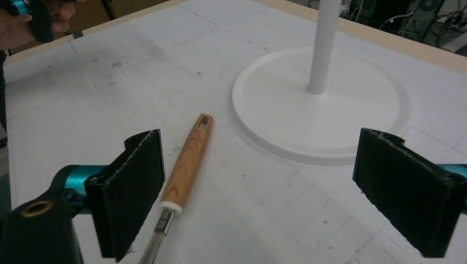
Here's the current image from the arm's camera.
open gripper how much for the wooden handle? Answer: 22 millimeters
